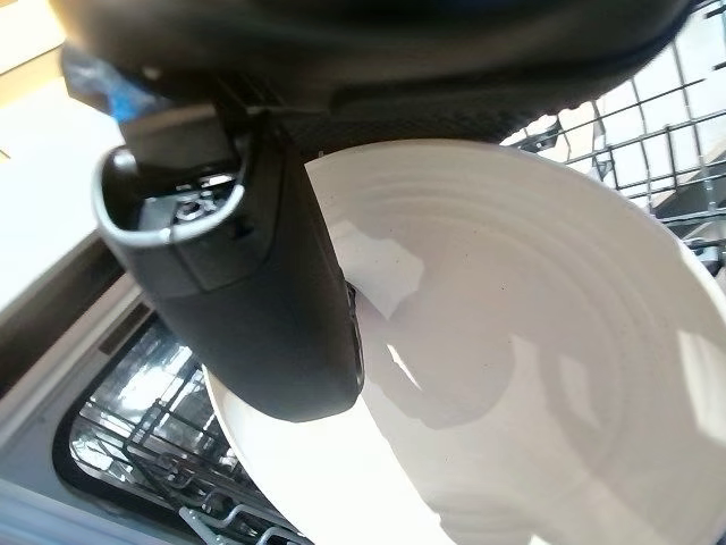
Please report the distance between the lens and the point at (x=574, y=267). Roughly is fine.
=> 11cm.
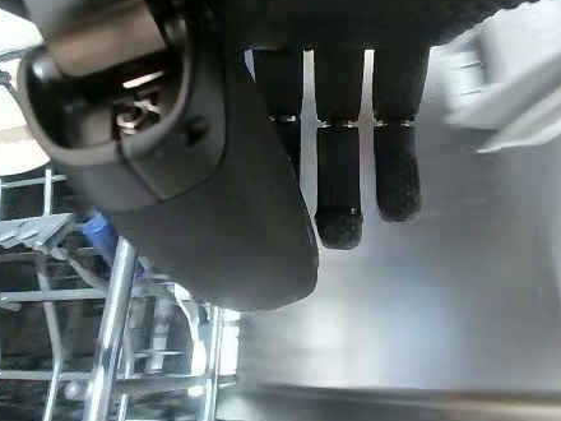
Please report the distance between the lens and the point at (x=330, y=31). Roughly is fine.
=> 7cm.
